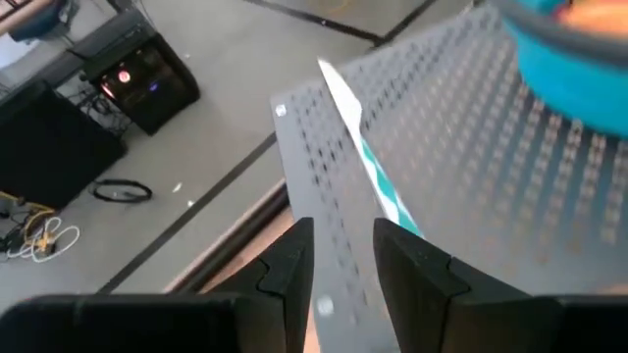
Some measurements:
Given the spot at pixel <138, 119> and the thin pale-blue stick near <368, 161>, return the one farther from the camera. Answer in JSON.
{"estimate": "spot at pixel <138, 119>"}
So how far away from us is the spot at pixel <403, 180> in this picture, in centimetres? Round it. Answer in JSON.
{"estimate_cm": 20}
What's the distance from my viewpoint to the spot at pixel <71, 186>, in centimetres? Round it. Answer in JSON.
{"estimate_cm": 199}
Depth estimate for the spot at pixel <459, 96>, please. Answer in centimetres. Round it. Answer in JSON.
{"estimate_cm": 22}
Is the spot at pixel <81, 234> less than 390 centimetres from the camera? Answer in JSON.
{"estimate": true}
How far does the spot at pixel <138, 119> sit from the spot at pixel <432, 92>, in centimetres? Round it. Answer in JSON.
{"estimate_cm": 227}
